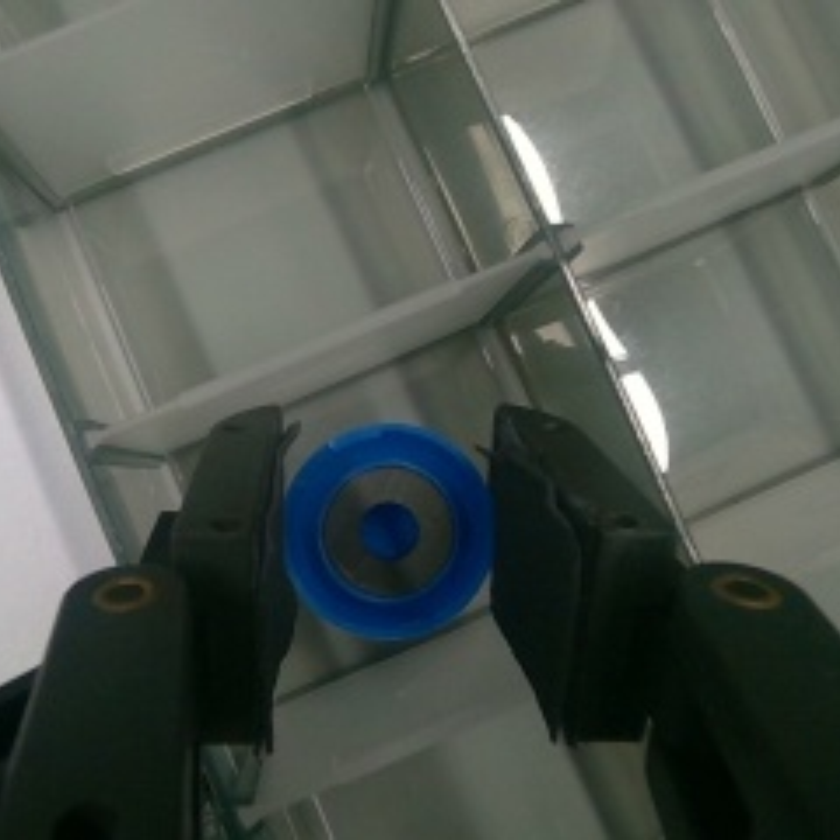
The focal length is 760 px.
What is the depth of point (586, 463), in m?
0.079
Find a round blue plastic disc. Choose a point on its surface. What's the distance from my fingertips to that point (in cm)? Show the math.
Where the fingertips would meet: pixel (381, 464), depth ≈ 11.2 cm
Round blue plastic disc: pixel (386, 498), depth ≈ 9.4 cm
Ahead = object depth - fingertip depth = 9.4 - 11.2 = -1.8 cm
Right of the fingertips ≈ -0.1 cm
Down from the fingertips ≈ 0.3 cm
Distance = √(ahead² + right² + down²) = √((-1.8)² + (-0.1)² + 0.3²) = 1.8 cm
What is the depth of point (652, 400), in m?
0.135
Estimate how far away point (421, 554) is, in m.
0.094
